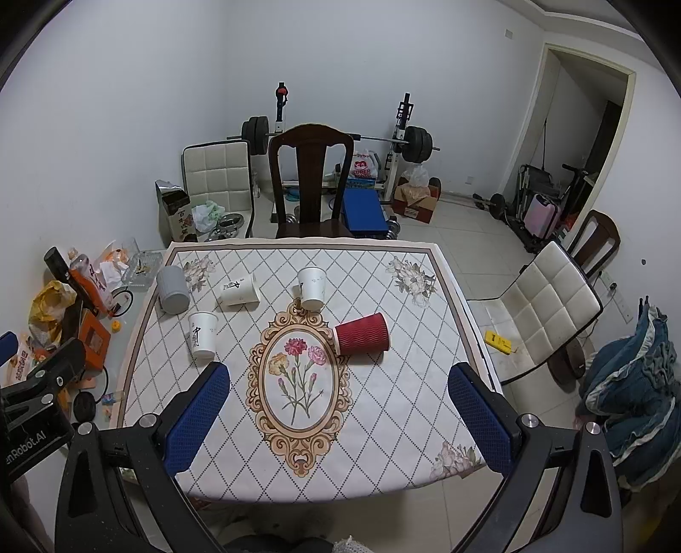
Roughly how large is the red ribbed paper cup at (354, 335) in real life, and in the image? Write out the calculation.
Physical size ≈ 11.1 cm
Edge pixels: (334, 339), (388, 331)
Size in the image = √((388 - 334)² + (339 - 331)²) = 55 px
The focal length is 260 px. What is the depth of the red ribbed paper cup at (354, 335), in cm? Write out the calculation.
Distance = focal length · physical size / size in the image = 260 · 11.1 / 55 = 52.5 cm
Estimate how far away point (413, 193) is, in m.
2.09
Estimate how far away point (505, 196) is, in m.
2.61
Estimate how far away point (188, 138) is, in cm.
119.6
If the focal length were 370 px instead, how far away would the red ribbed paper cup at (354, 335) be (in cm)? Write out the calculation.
Distance = focal length · physical size / size in the image = 370 · 11.1 / 55 = 74.7 cm
